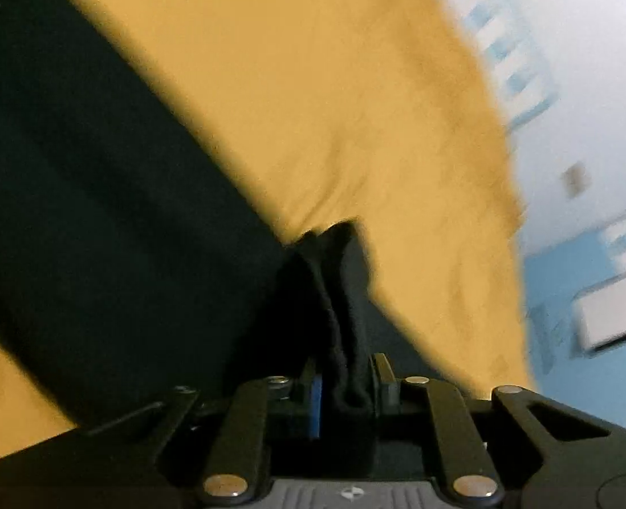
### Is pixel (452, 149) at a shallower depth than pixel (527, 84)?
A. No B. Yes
B

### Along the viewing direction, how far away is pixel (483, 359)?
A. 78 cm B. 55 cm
B

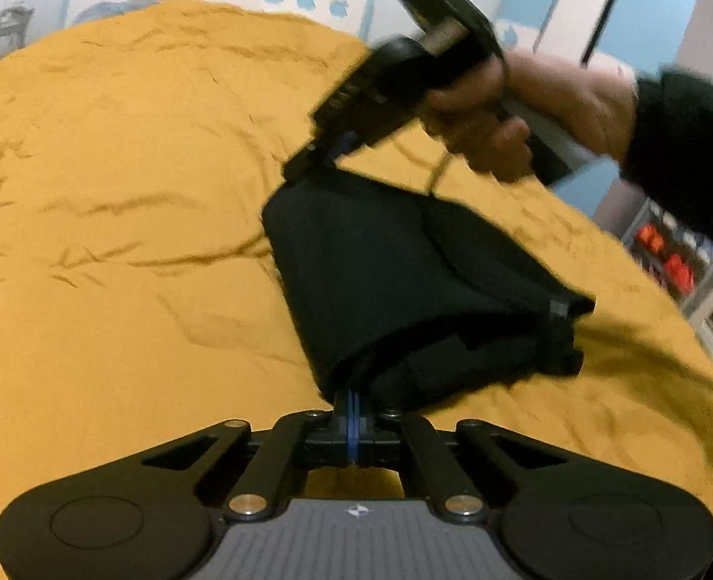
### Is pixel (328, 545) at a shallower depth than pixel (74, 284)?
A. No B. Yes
B

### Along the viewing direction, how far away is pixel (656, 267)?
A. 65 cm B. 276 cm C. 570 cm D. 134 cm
D

